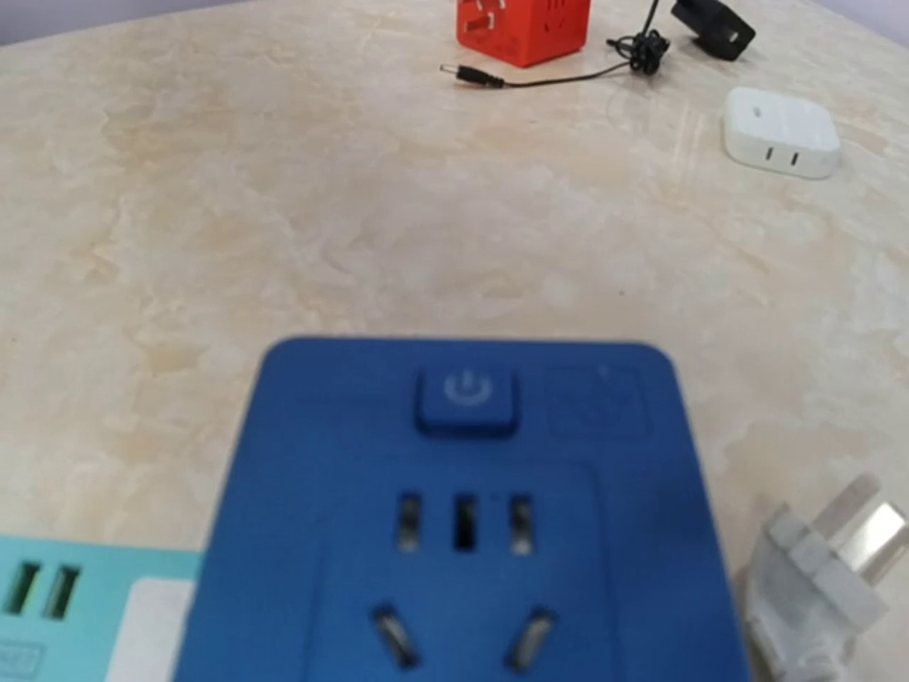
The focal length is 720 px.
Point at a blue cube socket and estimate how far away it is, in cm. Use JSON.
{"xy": [449, 510], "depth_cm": 8.0}
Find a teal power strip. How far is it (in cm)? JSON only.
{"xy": [90, 611], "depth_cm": 13.1}
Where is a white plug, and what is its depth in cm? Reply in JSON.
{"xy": [781, 134], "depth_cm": 32.7}
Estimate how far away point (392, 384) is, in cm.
9.4
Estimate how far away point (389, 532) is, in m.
0.078
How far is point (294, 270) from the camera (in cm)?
26.2
